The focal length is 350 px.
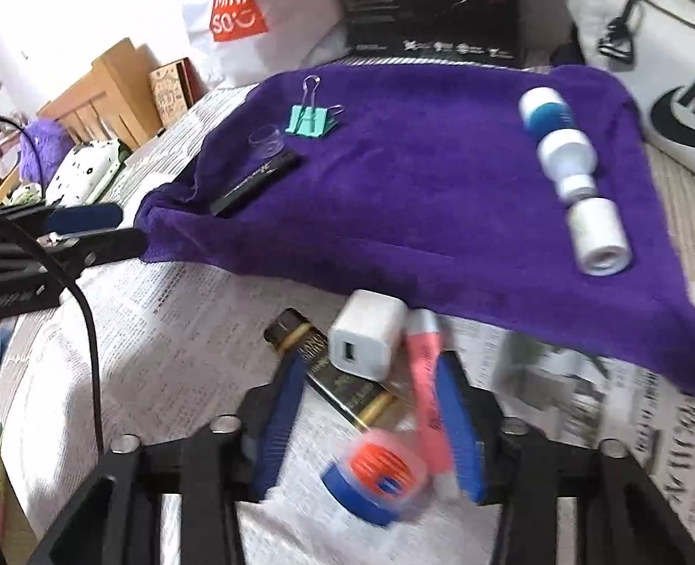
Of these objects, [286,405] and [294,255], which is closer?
[286,405]

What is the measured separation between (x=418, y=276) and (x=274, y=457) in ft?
0.324

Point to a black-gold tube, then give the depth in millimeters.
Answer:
(346, 383), 153 millimeters

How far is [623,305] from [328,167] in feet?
0.698

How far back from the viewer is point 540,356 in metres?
0.145

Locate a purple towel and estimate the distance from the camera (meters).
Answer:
(420, 180), 0.219 meters

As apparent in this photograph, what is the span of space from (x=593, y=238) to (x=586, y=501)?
129 millimetres

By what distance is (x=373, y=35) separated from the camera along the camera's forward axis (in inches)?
13.41

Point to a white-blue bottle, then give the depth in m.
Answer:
(569,156), 0.167 m

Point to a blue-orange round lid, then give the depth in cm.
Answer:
(377, 477), 11.7 cm

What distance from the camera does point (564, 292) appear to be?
120mm

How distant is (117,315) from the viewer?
230mm

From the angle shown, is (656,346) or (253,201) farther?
(253,201)

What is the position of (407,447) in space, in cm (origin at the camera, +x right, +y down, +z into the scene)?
(2.3, 6.5, 12.6)

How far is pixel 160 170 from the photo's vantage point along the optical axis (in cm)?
34.6

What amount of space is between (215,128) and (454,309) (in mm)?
253

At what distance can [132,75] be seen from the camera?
64.4 cm

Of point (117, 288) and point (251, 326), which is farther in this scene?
point (117, 288)

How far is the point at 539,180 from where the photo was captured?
0.194 meters

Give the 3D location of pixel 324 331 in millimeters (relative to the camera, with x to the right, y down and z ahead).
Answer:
(-12, 26, 183)

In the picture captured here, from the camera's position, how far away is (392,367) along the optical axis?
6.31 inches

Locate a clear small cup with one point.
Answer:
[266, 141]

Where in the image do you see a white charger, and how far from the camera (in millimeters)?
[366, 337], 138 millimeters
